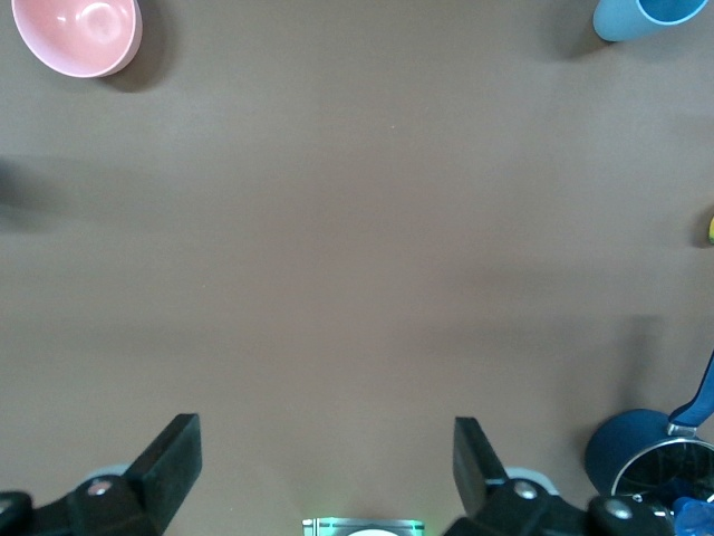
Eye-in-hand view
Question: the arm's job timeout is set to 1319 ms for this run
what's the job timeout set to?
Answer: 1319 ms

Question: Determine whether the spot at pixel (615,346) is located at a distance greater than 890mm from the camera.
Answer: No.

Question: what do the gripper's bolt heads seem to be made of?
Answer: they look like shiny metal.

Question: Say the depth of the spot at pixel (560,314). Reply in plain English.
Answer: That's 613mm.

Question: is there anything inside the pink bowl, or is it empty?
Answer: looks empty

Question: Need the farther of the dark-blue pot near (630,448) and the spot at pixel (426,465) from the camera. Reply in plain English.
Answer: The spot at pixel (426,465) is farther.

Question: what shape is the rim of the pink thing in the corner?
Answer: round

